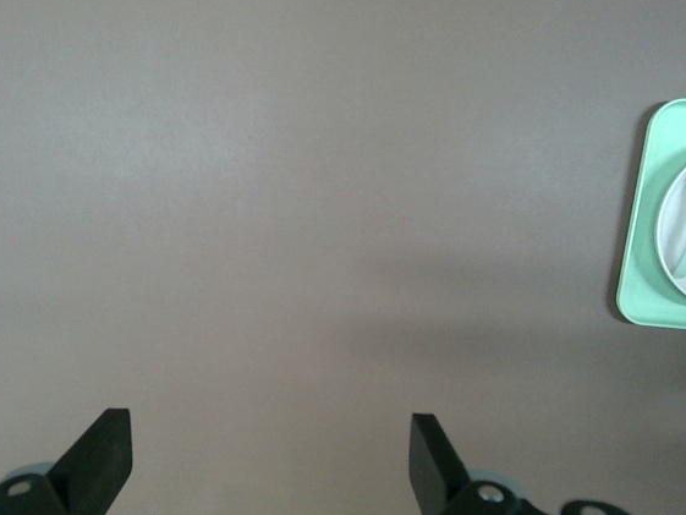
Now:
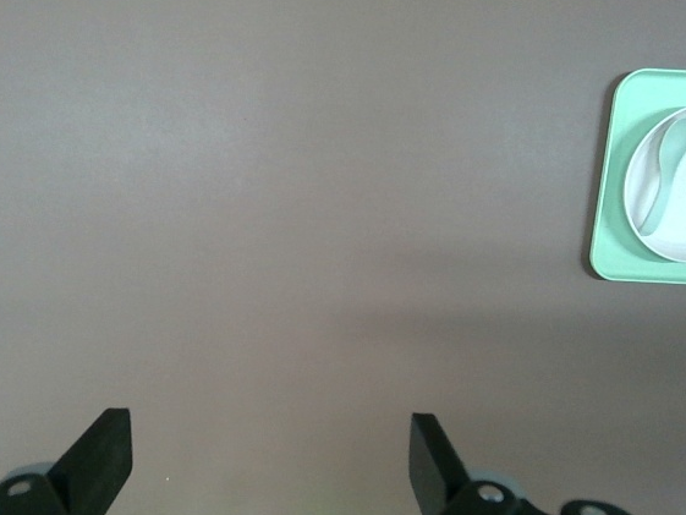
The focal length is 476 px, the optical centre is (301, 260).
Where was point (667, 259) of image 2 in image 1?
out of view
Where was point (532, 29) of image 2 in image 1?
[561, 53]
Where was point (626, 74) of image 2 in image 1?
[662, 103]
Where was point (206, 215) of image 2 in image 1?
[204, 238]
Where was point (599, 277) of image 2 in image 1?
[624, 319]
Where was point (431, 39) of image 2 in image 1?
[451, 60]
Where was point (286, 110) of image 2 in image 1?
[294, 129]
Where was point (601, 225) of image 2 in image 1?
[629, 264]
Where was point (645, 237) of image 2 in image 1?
[677, 280]
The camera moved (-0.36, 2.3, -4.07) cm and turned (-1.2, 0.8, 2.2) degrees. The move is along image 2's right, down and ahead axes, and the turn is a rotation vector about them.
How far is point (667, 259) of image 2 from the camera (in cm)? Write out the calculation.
In image 1: out of view, so can't triangulate
Depth ~ 61.9 cm
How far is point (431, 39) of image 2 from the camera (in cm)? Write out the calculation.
In image 1: (451, 60)
Lens distortion: small
With the camera's turn undone = (451, 60) rotated by (1.2, -0.8, -2.2) degrees = (437, 44)
Shift in x = 437 - 431 = 6 px, too small to triangulate
Depth ~ 58.3 cm
